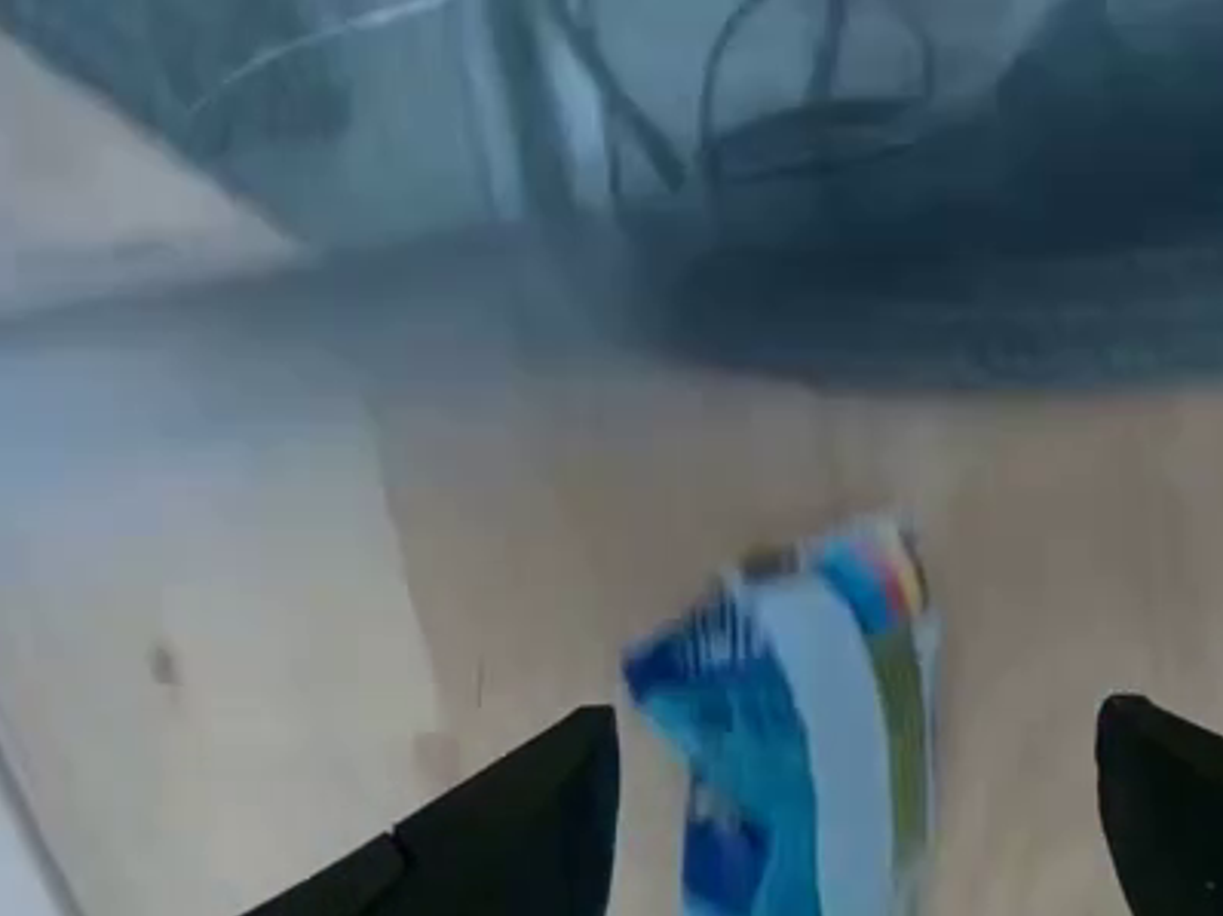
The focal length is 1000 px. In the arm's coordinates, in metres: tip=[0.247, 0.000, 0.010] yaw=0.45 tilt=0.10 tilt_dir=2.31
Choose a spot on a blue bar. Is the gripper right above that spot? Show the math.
Blue bar: at (798, 810)
Going straight down, the gripper lands at: (850, 729)
Error right in the picture: about -0.005 m
Error up in the picture: about -0.009 m
Picture right, in the arm's axes = (cos(yaw), sin(yaw)) = (cos(0.45), sin(0.45)) = (0.900, 0.435)
Picture up, in the arm's axes = (-sin(yaw), cos(yaw)) = (-0.435, 0.900)
Move = error right * picture right + error up * picture up = -0.005 * (0.900, 0.435) + (-0.009) * (-0.435, 0.900) = (-0.001, -0.010) m
Goal = tip + move = (0.247, 0.000) + (-0.001, -0.010) = (0.246, -0.010) m
Distance to move = sqrt((-0.001)^2 + (-0.010)^2) = 0.010 m
Lined up (within 0.02 m)? 0.010 < 0.02, so yes
